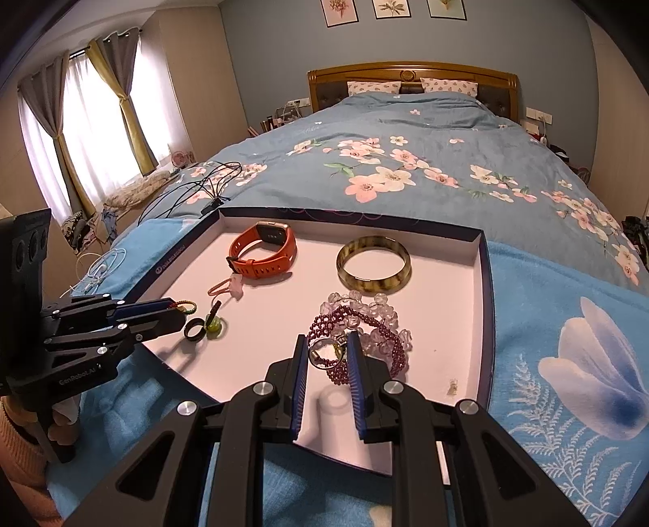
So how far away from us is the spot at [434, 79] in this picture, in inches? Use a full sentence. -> The camera is separated from the spot at [434, 79] by 49.1 inches.
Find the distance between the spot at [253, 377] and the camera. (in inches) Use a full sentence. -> The range from the camera to the spot at [253, 377] is 6.0 inches.
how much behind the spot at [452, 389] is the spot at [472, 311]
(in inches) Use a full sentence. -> In this image, the spot at [472, 311] is behind the spot at [452, 389] by roughly 1.4 inches.
